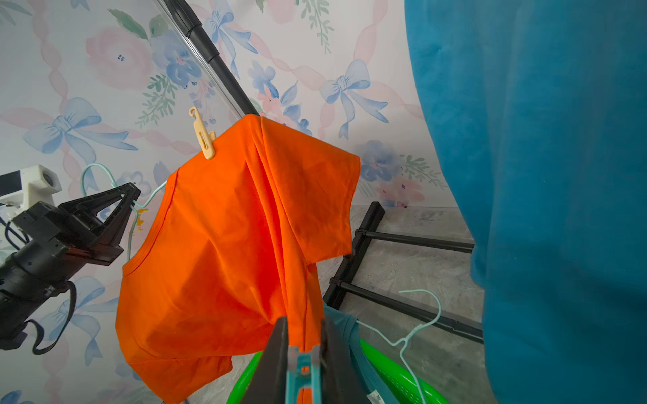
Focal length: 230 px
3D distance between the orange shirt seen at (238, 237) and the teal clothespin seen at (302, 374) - 20.5 cm.
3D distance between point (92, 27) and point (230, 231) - 68.1 cm.
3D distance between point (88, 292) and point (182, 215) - 50.8 cm.
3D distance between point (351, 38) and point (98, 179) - 67.0 cm.
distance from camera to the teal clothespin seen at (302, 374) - 7.2 cm.
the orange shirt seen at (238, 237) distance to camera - 26.1 cm.
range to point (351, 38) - 47.2 cm.
